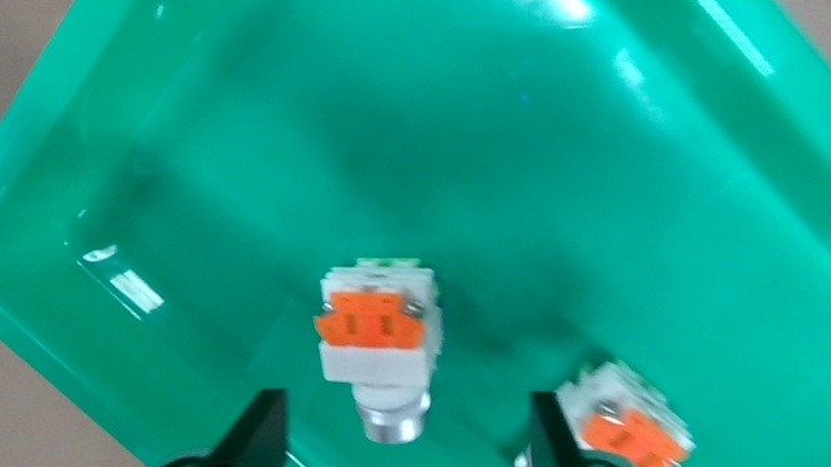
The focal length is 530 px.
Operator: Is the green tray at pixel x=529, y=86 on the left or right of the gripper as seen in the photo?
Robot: right
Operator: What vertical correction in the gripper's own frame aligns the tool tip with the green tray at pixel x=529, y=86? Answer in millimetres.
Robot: 101 up
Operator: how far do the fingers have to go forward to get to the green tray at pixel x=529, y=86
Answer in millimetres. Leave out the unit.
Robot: 10
